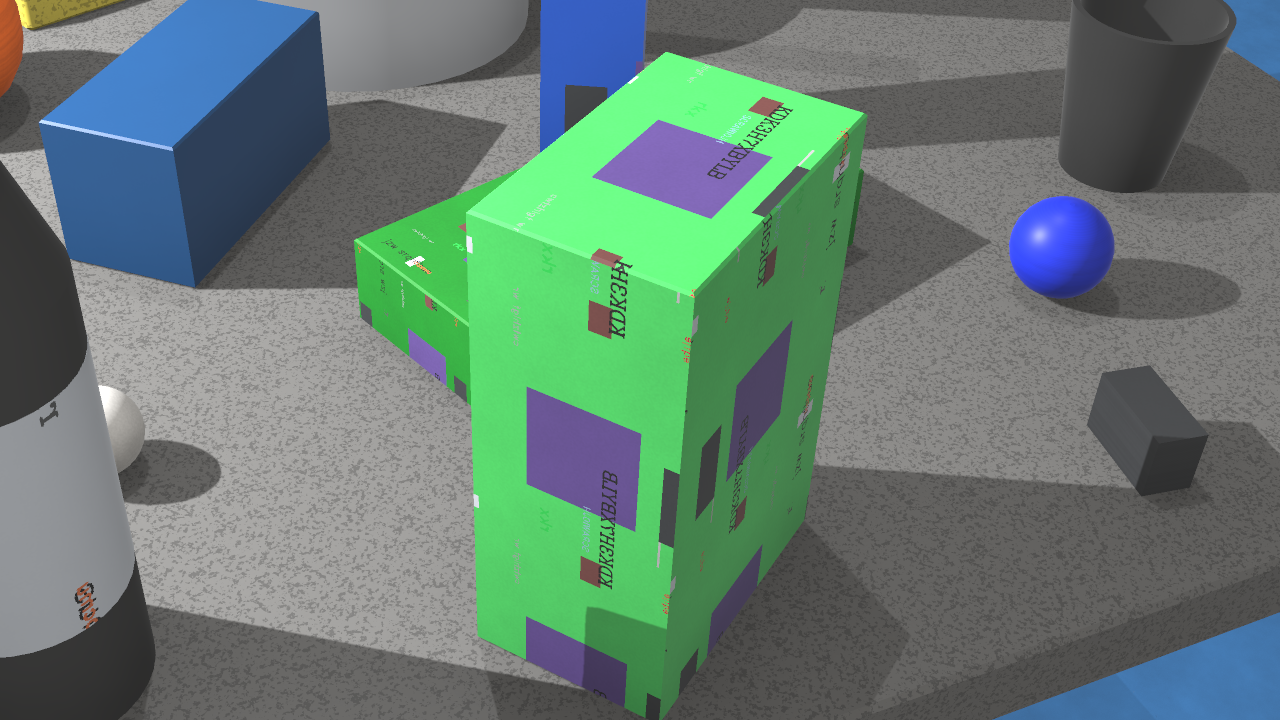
Prompt: Is the camera more than 56 centimeters away from the box at pixel (652, 370)?
Response: no

Prompt: How far from the camera would you say the block at pixel (1146, 430) is? Use a full sentence.
Response: In camera coordinates, the block at pixel (1146, 430) has a depth of 52.5 centimeters.

Prompt: Of the two, pixel (186, 304) and pixel (79, 338), which one is farther back? Use a full sentence.
Response: Of pixel (186, 304) and pixel (79, 338), the one farther from the camera is pixel (186, 304).

Prompt: Tell me the distance from the camera to the ball at pixel (1061, 247). Use a full sentence.
Response: Measured from the camera, the ball at pixel (1061, 247) is 59.4 centimeters away.

Prompt: What depth would a depth sensor at the camera report for the cup at pixel (1135, 85)? Use a full sentence.
Response: The distance from the camera to the cup at pixel (1135, 85) is 64.5 centimeters.

